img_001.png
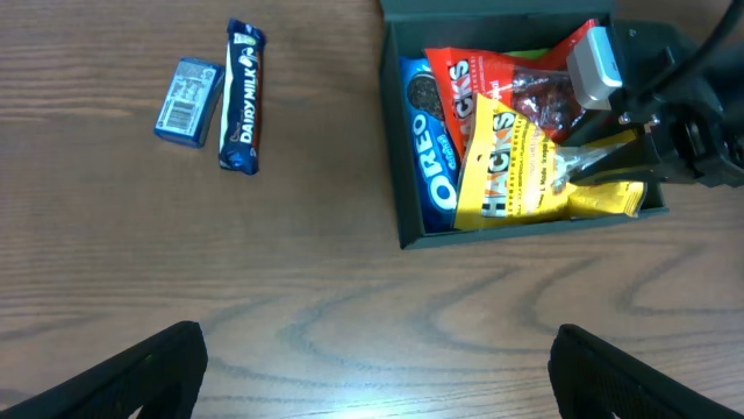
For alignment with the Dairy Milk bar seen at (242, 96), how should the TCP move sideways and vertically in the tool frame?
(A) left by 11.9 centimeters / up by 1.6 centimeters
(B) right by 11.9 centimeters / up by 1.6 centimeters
A
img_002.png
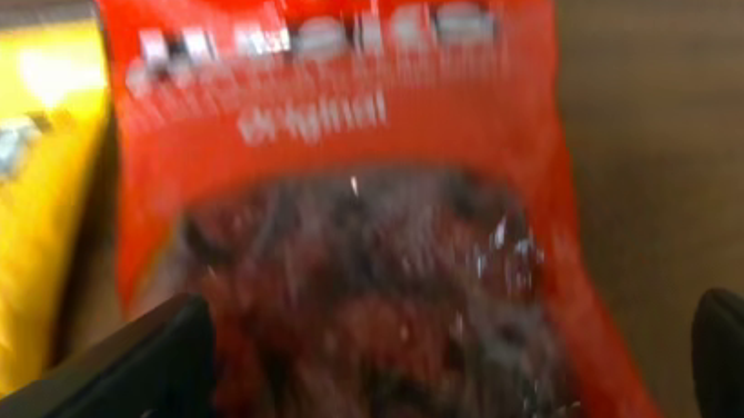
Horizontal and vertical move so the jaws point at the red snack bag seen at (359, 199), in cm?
left by 1.6 centimeters / up by 1.0 centimeters
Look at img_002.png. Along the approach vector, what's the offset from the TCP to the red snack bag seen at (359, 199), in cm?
2.6 centimeters
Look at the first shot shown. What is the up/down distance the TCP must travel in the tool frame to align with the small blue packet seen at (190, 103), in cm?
up by 1.0 centimeters
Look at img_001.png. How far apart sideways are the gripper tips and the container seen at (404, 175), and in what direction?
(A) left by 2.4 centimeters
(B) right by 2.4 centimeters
B
